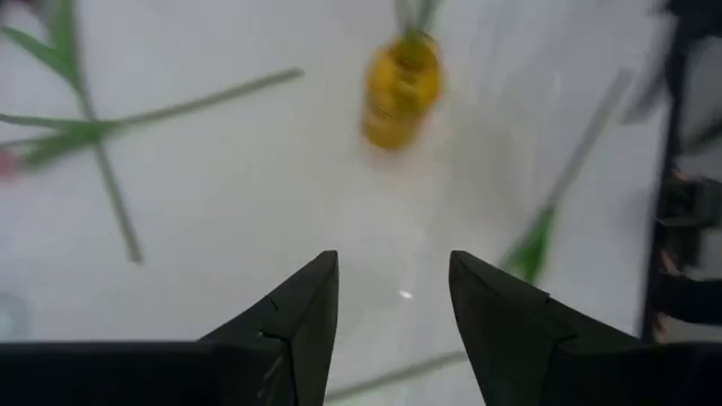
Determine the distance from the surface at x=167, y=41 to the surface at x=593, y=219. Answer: Approximately 485 millimeters
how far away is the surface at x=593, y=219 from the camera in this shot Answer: Approximately 376 millimeters
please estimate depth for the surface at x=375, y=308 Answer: Approximately 351 millimeters
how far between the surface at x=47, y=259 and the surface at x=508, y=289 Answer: Approximately 420 millimeters
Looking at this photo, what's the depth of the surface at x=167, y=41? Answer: Approximately 384 millimeters
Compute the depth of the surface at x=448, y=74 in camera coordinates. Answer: Approximately 396 millimeters
